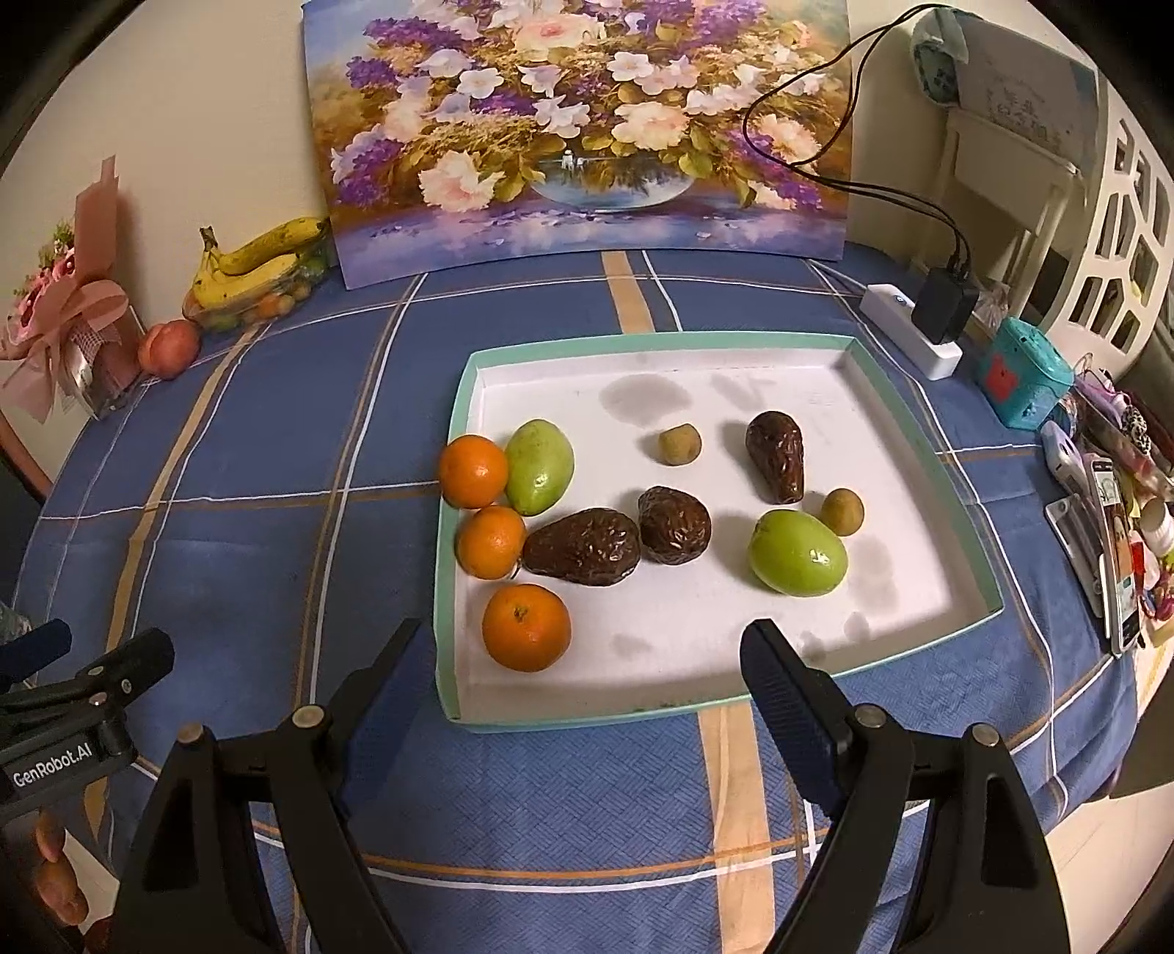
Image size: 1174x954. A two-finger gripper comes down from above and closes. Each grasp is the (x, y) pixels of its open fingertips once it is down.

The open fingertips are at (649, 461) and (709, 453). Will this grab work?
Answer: Yes

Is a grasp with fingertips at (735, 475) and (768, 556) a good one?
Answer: No

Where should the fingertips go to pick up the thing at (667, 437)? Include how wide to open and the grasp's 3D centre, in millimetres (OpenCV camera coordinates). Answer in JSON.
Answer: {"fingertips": [[633, 462], [721, 446]], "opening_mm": 55, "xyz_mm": [54, -29, 254]}

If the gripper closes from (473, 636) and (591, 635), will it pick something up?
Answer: Yes

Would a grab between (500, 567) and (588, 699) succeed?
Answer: No

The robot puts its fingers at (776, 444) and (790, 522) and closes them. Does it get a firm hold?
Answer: No

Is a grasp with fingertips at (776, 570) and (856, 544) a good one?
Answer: No

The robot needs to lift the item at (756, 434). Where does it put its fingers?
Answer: [[742, 476], [809, 458]]

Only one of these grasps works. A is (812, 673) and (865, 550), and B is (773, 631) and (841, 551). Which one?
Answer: B

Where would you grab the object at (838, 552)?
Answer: [[741, 629], [821, 517]]

